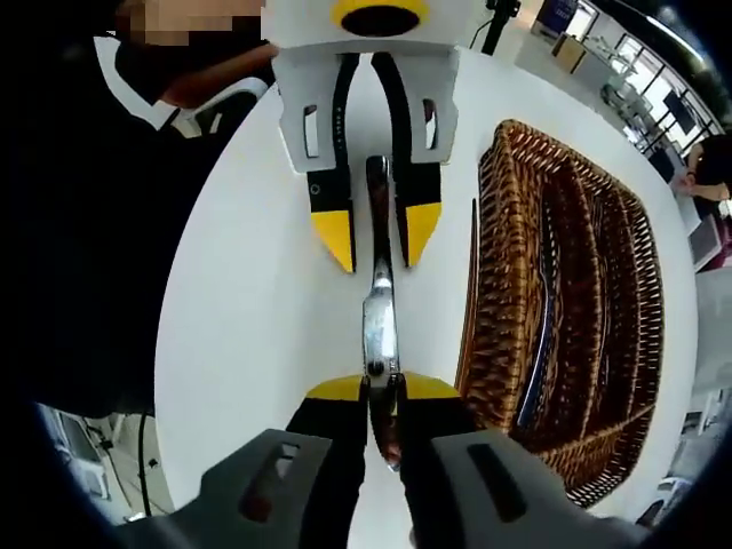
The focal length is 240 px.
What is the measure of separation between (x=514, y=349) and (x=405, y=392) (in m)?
0.064

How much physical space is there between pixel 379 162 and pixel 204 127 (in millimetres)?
696

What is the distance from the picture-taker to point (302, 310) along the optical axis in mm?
155

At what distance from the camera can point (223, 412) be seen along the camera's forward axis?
12.6cm

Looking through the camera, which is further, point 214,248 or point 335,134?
point 214,248

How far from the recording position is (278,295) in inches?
6.15

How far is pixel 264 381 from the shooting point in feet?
0.452

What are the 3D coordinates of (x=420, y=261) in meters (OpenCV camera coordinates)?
(0.029, -0.004, 0.170)

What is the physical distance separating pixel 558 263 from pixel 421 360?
147mm

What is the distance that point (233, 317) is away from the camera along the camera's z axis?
149 millimetres

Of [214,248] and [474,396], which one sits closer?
[474,396]

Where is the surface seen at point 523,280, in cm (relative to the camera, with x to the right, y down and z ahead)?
(7.9, 0.8, 11.6)

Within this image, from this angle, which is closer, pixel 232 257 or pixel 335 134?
pixel 335 134

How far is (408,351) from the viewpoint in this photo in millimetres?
151

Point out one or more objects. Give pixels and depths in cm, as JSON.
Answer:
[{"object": "basket", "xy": [486, 286], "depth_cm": 15.3}, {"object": "metal utensil", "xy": [543, 332], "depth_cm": 15.3}]

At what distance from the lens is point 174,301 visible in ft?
0.481

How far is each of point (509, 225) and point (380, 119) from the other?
0.544 ft

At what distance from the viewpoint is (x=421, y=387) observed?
8.8 cm
